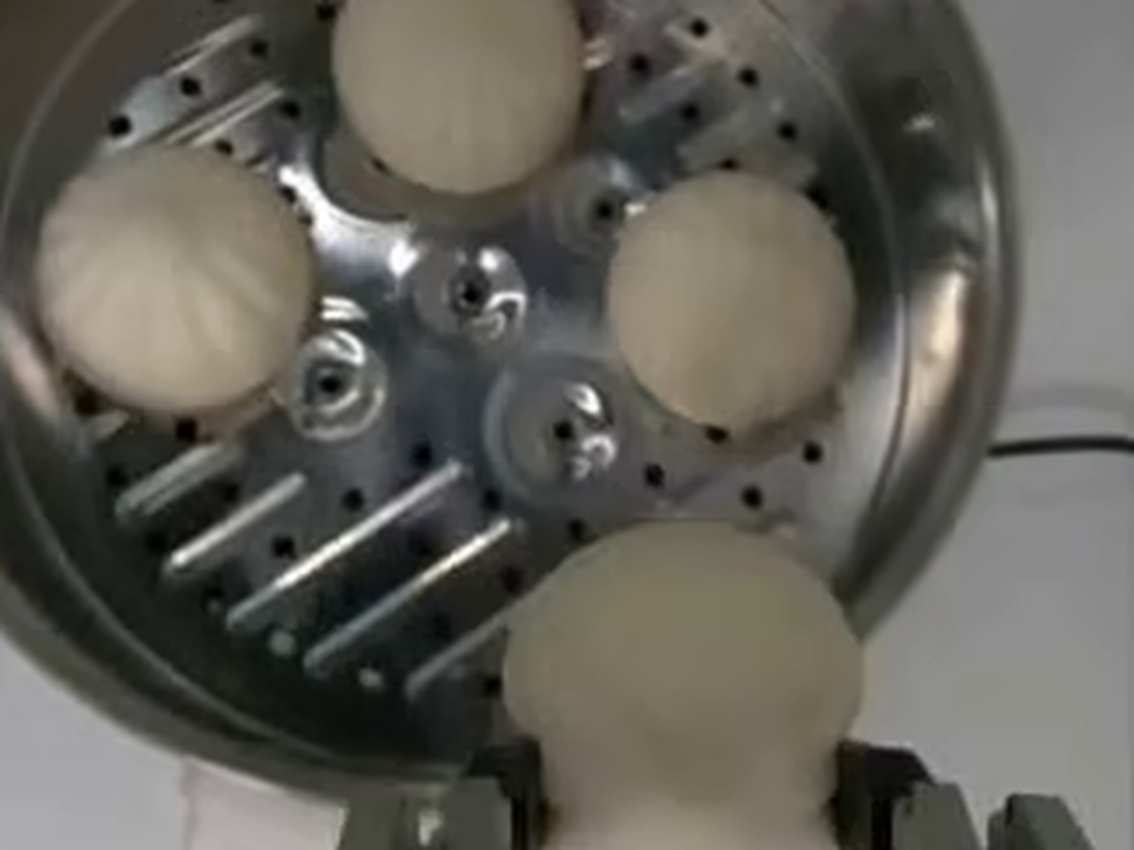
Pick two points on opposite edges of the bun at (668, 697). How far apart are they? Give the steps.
Physical span ≈ 7.2 cm
Endpoints: (505, 697), (862, 697)
Apparent span = 862 - 505 = 357 px
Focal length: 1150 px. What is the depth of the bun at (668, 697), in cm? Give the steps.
Depth = focal length × physical span / apparent span = 1150 × 7.2 / 357 = 23.2 cm
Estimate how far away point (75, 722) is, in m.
0.464
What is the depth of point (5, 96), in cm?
33.1
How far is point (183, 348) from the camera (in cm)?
30.9
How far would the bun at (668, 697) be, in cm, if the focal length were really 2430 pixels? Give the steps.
Depth = focal length × physical span / apparent span = 2430 × 7.2 / 357 = 49.0 cm
